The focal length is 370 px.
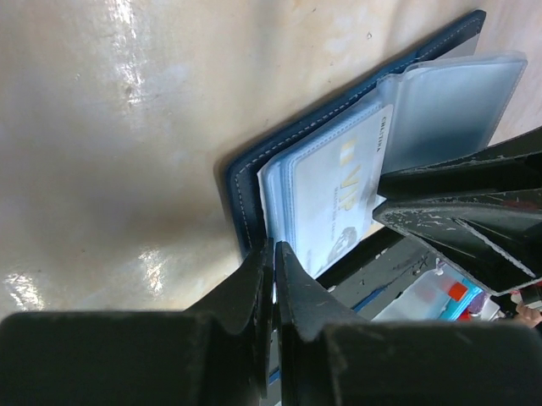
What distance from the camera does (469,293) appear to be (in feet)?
2.544

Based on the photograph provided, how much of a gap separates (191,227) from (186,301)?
39 mm

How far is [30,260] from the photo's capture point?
0.091 meters

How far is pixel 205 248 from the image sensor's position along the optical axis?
5.40 inches

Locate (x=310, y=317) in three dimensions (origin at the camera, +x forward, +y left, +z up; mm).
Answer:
(73, -8, -23)

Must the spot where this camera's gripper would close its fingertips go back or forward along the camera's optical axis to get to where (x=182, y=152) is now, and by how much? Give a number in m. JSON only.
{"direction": "back", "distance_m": 0.044}

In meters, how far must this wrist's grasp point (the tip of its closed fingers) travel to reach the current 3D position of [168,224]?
0.048

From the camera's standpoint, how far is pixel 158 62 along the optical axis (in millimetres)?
86

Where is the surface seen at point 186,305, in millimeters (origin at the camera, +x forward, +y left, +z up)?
(150, 35, -42)

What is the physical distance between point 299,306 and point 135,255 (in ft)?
0.196

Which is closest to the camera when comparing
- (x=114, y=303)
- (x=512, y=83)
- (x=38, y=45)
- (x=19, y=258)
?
(x=38, y=45)

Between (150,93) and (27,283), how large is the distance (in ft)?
0.193

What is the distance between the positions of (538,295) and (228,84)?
0.598ft

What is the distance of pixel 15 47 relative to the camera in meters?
0.067

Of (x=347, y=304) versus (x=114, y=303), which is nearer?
(x=114, y=303)

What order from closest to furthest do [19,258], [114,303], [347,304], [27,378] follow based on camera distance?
[27,378] → [19,258] → [114,303] → [347,304]

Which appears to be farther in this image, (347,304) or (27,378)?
(347,304)

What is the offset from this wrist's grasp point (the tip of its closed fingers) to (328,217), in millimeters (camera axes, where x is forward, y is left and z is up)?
(15, -25, 13)

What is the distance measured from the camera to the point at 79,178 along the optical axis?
8.9 cm

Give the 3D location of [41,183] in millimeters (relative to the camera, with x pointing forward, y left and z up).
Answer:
(83, 52, 5)

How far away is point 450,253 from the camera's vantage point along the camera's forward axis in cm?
18.7

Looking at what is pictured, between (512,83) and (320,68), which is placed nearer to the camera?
(320,68)

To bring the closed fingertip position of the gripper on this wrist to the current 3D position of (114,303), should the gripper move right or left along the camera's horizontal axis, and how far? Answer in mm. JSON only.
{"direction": "left", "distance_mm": 52}

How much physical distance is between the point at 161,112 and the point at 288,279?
0.181 feet

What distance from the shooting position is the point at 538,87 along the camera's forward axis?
35.0 centimetres

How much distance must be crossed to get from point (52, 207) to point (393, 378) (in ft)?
0.284

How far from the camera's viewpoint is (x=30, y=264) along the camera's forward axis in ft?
0.303
